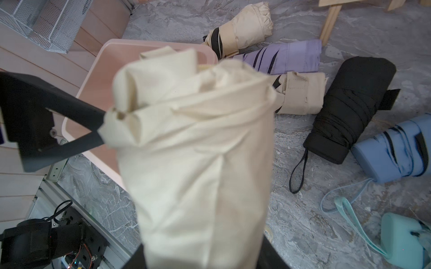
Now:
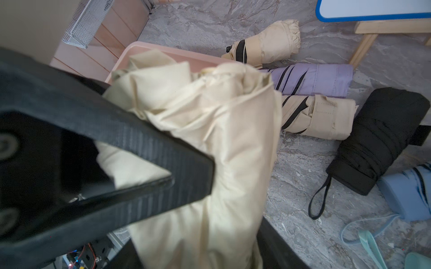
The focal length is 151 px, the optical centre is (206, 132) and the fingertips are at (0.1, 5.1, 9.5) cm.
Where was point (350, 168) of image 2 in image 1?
[324, 139]
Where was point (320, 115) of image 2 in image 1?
[293, 91]
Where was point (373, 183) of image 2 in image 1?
[347, 151]
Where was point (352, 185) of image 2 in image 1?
[328, 155]
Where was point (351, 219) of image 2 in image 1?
[329, 189]
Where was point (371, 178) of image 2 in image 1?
[344, 146]
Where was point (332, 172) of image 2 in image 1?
[308, 145]
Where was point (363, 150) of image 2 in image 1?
[335, 119]
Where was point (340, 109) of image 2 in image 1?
[311, 83]
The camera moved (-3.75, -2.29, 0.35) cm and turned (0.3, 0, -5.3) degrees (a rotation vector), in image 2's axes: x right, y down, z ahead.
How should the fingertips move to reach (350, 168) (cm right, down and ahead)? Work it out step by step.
Match in image 1: (324, 139)
Lens distortion: small
Corrected for the turn = (324, 139) rotated by (-0.3, 0, 5.3) degrees = (323, 151)
Shift in x = 323 − 350 = -27 px
Pixels from centre = 323 − 206 = 117 px
Depth = (focal length × move right − pixels from centre × move ahead) ÷ shift = (151 × (-3.75) − 117 × 0.35) ÷ (-27) = (-566.25 − 40.95) ÷ (-27) = -607.2 ÷ (-27) = 22.5 cm
Right of the camera ≈ 21.5 cm
Down from the camera ≈ 5.0 cm
Offset = (right, down, depth) − fingertips = (21.5, 5.0, 22.5) − (0.1, 5.1, 9.5) = (21.4, -0.1, 13.0) cm
Would the fingertips close on that exact spot? no
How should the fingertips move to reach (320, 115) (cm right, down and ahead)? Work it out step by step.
Match in image 1: (293, 91)
Lens distortion: small
Corrected for the turn = (293, 91) rotated by (-0.3, 0, 5.3) degrees = (296, 100)
Shift in x = 296 − 320 = -24 px
Pixels from centre = 296 − 206 = 90 px
Depth = (focal length × move right − pixels from centre × move ahead) ÷ shift = (151 × (-3.75) − 90 × 0.35) ÷ (-24) = (-566.25 − 31.5) ÷ (-24) = -597.75 ÷ (-24) = 24.9 cm
Right of the camera ≈ 18.9 cm
Down from the camera ≈ -2.6 cm
Offset = (right, down, depth) − fingertips = (18.9, -2.6, 24.9) − (0.1, 5.1, 9.5) = (18.8, -7.7, 15.4) cm
Would the fingertips close on that exact spot? no
